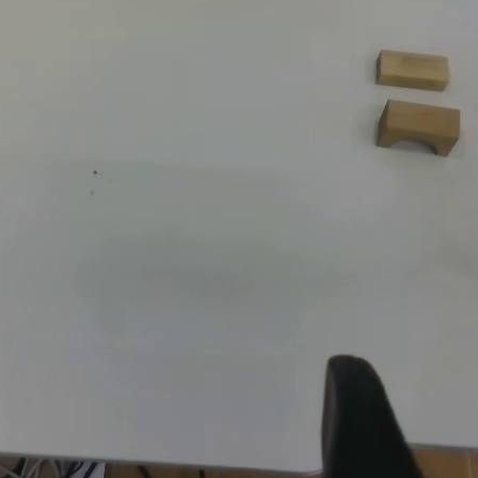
the flat block located at (414, 70) span - 64 millimeters
3D distance between the flat block located at (414, 70) and the arched block located at (417, 126) - 77 millimeters
object width the flat block located at (414, 70) - 33 millimeters
